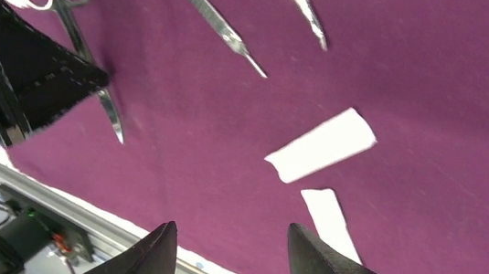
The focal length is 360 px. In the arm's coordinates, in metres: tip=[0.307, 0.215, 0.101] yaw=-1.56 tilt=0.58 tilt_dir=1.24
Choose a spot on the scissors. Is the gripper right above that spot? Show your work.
Scissors: pixel (58, 3)
Going straight down, the gripper lands at: (312, 132)
Error right in the image ≈ -0.176 m
Error up in the image ≈ 0.052 m
Image right, in the arm's axes = (cos(yaw), sin(yaw)) = (cos(-1.56), sin(-1.56)) = (0.011, -1.000)
Image up, in the arm's axes = (-sin(yaw), cos(yaw)) = (1.000, 0.011)
Move = error right * image right + error up * image up = -0.176 * (0.011, -1.000) + 0.052 * (1.000, 0.011) = (0.050, 0.177) m
New position = tip + move = (0.307, 0.215) + (0.050, 0.177) = (0.357, 0.392) m
Distance to move = sqrt(0.050^2 + 0.177^2) = 0.184 m
Lined up (within 0.02 m)? 0.184 >= 0.02, so no
